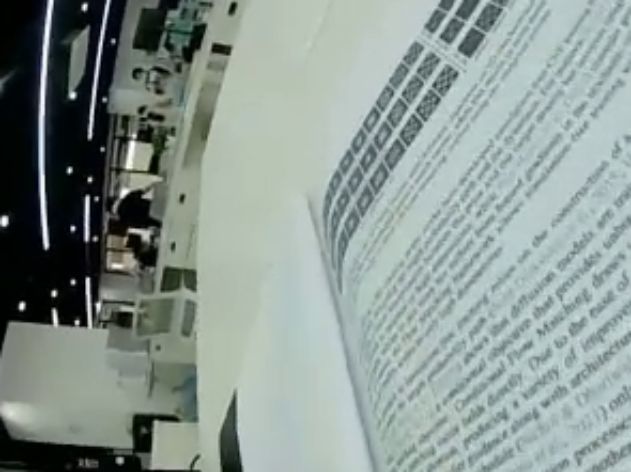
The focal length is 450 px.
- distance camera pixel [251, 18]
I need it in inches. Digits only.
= 25.3
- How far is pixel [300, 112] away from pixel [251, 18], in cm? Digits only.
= 44.6
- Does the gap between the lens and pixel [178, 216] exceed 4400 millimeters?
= nope
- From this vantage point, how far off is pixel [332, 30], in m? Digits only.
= 0.257
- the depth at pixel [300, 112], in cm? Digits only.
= 29.2
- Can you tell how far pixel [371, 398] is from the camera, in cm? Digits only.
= 12.6
